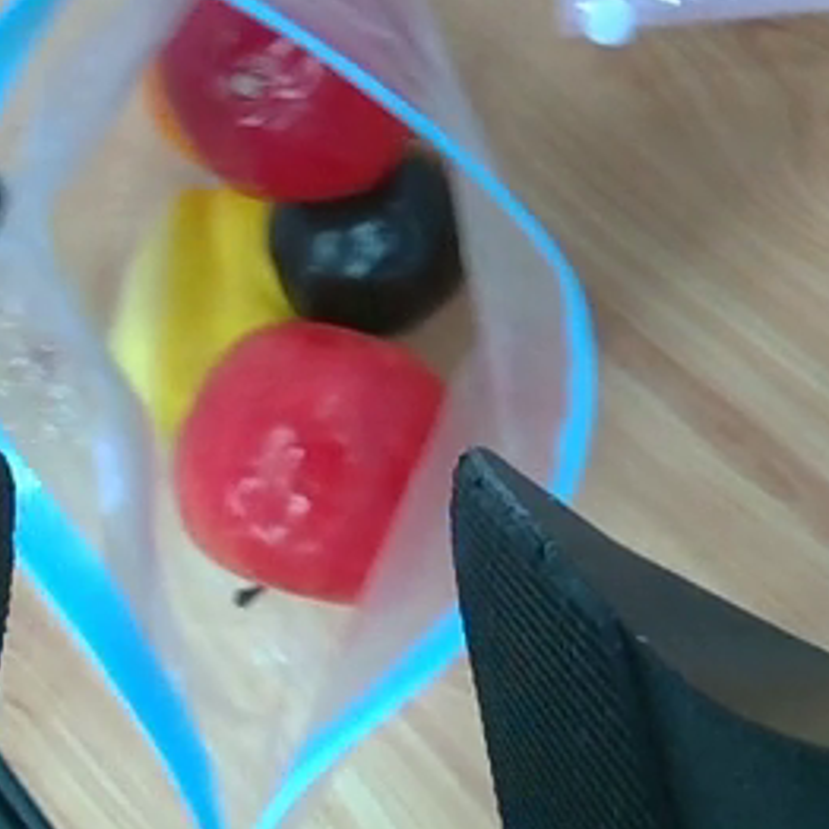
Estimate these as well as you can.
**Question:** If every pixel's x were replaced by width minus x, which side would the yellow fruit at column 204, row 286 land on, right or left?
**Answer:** Right

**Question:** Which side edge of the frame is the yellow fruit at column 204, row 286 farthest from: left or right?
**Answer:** Right

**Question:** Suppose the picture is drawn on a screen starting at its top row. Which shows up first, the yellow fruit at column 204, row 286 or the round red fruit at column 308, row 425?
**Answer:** The yellow fruit

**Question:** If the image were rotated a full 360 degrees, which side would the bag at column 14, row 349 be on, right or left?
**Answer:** Left

